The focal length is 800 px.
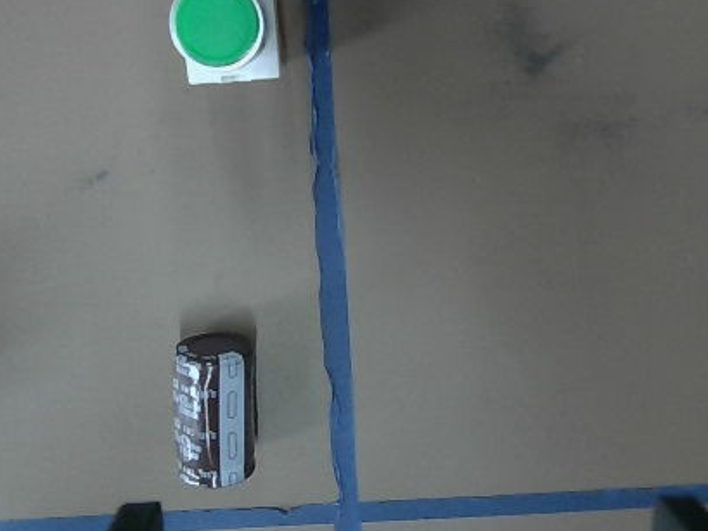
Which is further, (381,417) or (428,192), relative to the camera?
(381,417)

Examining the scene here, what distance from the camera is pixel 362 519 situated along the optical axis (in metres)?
0.34

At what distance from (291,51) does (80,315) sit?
132 millimetres

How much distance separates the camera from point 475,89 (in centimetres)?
29.3

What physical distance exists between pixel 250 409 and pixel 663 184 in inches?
7.02

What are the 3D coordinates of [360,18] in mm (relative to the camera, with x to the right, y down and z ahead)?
(2, -89, 285)

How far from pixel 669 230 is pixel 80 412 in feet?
0.80

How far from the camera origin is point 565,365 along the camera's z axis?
0.33 meters

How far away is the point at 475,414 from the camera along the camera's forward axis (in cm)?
33.0

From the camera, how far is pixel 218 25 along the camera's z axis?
22.5 centimetres

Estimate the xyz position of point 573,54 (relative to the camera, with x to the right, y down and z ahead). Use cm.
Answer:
(8.0, -7.7, 29.0)

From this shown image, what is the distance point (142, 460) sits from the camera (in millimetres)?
332

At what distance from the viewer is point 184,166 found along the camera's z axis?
29.8cm

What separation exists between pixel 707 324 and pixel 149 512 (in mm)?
252

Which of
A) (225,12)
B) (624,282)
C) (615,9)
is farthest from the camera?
(624,282)

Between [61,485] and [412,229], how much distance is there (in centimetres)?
18.0

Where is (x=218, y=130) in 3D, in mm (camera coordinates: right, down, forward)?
(-50, -50, 295)

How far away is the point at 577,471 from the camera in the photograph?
13.32 inches

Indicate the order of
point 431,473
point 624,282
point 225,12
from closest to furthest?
point 225,12, point 624,282, point 431,473

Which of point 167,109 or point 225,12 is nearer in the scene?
point 225,12

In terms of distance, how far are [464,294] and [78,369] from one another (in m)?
0.16

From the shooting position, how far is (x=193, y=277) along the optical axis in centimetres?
31.0

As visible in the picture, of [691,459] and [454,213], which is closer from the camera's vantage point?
[454,213]
